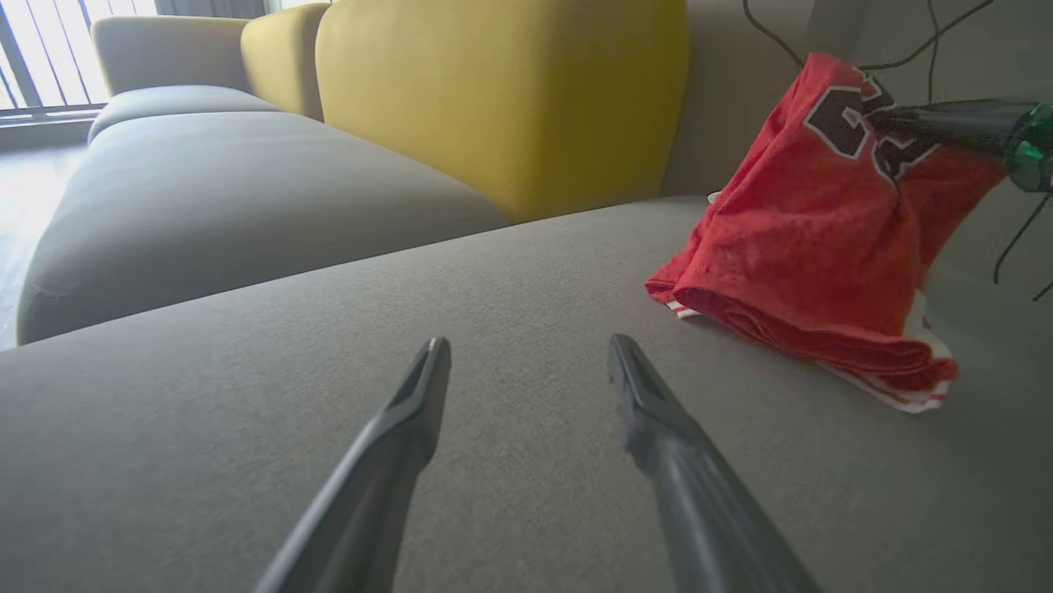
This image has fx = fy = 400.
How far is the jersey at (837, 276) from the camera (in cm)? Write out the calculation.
Actual size ≈ 15.6 cm
Edge pixels: (786, 353), (923, 147)
Size in the image = √((923 − 786)² + (353 − 147)²) = 247 px
Depth = focal length × actual size / size in the image = 400 × 15.6 / 247 = 25.3 cm
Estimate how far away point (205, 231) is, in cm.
43.6
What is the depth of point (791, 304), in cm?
24.1
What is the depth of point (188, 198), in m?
0.514
